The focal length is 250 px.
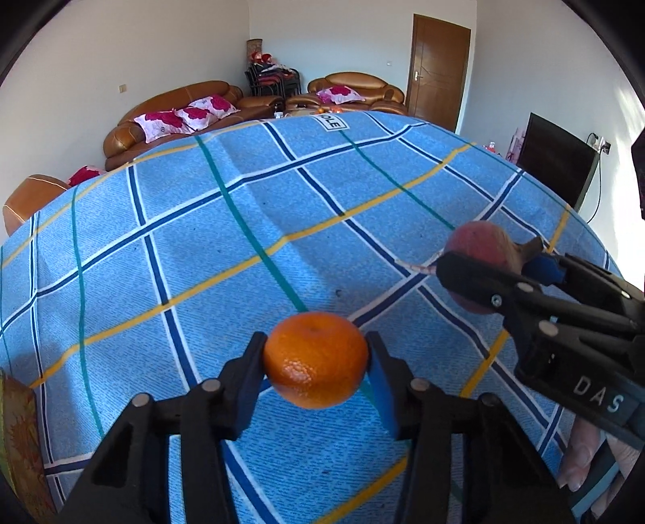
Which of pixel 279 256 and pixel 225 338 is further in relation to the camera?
pixel 279 256

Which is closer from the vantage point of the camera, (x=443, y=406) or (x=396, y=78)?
(x=443, y=406)

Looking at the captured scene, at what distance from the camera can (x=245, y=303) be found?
0.149m

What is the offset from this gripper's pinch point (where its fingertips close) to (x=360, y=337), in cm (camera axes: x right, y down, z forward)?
(1.9, -0.8, -2.8)

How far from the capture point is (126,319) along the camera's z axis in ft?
0.432

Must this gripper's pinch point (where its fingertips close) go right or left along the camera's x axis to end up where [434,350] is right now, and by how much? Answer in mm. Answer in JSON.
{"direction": "right", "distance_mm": 70}

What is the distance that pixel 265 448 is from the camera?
9.5 centimetres

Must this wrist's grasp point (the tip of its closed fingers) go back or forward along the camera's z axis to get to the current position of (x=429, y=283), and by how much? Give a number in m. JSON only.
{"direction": "forward", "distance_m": 0.030}

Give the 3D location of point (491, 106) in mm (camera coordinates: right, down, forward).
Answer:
(2358, -2276, 2065)

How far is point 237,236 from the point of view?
18.0 centimetres

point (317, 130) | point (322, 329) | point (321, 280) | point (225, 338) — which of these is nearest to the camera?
point (322, 329)

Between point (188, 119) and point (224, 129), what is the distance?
2200 millimetres

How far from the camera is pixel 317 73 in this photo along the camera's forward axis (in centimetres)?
283.4

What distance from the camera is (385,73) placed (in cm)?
262.4

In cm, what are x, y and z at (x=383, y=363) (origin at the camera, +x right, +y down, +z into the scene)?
(2.7, 3.4, 9.0)

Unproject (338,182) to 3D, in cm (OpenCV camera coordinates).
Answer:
(2.2, -8.7, 21.9)

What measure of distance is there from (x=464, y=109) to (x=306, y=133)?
13.671 feet

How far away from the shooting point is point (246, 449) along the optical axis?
0.093 metres

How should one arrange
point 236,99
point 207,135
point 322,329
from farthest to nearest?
point 236,99, point 207,135, point 322,329

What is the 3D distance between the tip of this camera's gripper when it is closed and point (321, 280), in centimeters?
4.3

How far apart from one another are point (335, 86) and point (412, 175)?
331.4 cm

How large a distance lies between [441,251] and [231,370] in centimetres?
17.4

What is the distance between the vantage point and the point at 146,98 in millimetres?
1604

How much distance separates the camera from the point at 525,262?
97mm

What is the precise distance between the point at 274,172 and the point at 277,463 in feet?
0.734

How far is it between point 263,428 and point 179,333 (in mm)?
76
